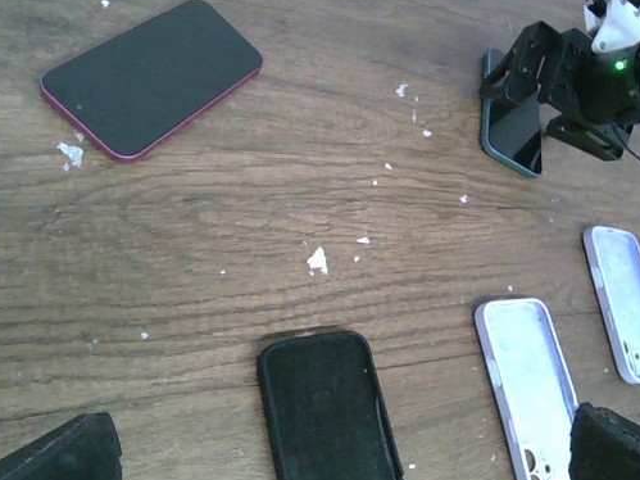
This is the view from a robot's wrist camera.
Is the phone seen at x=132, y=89 less or more of a hazard to an arm working on the right side of the view than to one on the left? -> Less.
If you covered the right half of this photo with your hand, would most of the phone still be visible? -> Yes.
